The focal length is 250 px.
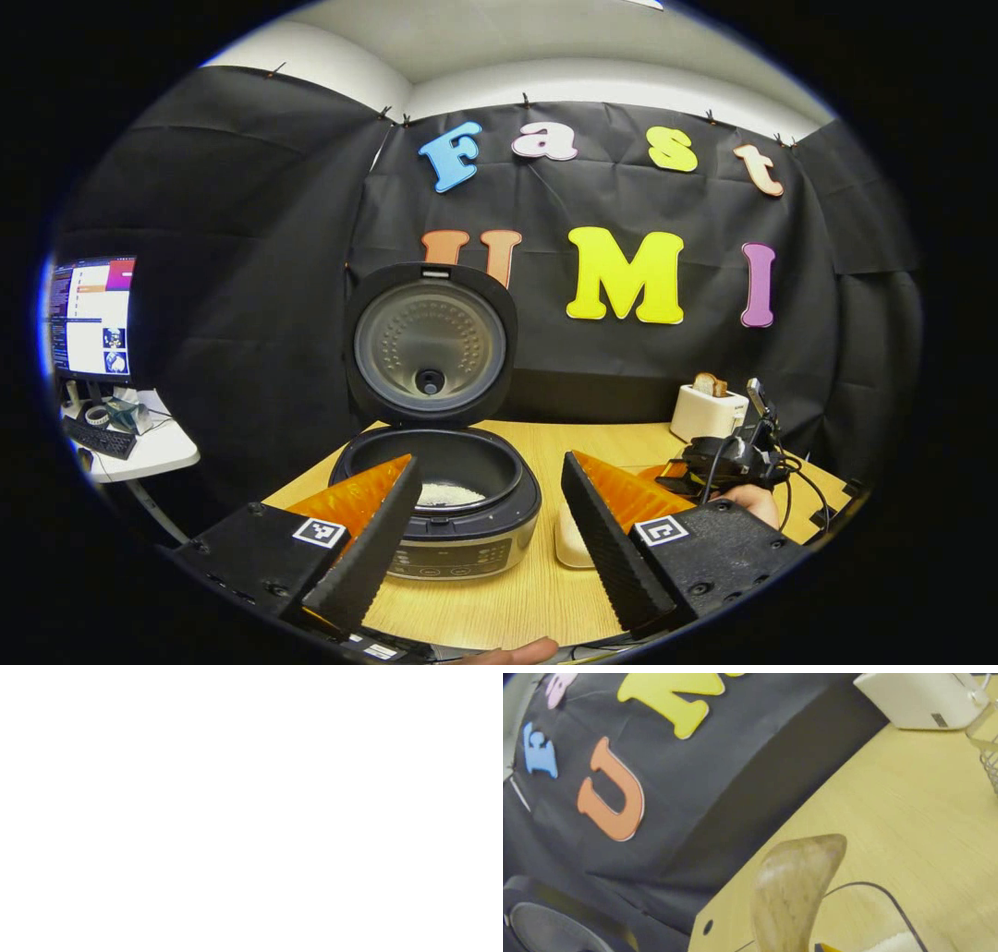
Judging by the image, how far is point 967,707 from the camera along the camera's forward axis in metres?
0.25

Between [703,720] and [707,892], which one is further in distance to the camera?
[707,892]

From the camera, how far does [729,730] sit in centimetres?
57.2

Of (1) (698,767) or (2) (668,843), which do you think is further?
(2) (668,843)

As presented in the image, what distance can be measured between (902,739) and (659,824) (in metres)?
0.70

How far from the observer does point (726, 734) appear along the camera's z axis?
57.8cm

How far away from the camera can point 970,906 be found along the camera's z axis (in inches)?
5.49

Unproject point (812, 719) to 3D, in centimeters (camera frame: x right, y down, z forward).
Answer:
(13.0, -25.1, 53.0)

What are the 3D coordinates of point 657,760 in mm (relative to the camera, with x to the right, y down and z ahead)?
(-262, -171, 637)

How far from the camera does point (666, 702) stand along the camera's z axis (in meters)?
0.56

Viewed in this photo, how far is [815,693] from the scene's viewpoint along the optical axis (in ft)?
1.63

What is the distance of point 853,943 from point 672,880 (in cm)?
74.3

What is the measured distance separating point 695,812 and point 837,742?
42.7 cm

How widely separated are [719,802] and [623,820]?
0.35 metres

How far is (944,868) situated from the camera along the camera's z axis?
0.635 ft

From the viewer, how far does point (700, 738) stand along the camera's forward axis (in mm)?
593

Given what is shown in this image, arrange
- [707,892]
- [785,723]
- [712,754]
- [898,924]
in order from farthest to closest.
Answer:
[707,892], [712,754], [785,723], [898,924]

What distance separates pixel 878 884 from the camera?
0.26 meters

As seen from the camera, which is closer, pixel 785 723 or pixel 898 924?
pixel 898 924

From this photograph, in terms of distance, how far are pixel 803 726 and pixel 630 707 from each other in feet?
1.59

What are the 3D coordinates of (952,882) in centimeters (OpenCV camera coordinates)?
(19.9, 7.0, 17.5)

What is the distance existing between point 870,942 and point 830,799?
15.25 inches

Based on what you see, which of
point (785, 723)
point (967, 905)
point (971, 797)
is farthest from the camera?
point (785, 723)
